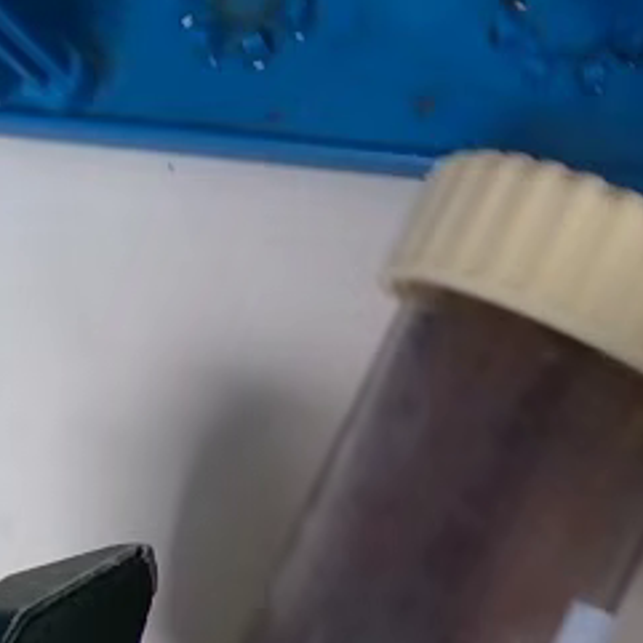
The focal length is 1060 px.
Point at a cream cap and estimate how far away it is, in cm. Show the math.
Position in the image: (521, 233)
Edges: (571, 338), (635, 194)
Size in pixels = sqrt((635 - 571)^2 + (338 - 194)^2) = 158 px
Actual size: about 1.2 cm
Distance = focal length * actual size / size in pixels = 1060 * 1.2 / 158 = 8.1 cm
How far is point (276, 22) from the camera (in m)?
0.104
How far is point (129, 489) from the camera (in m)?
0.109
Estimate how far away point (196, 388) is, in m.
0.109
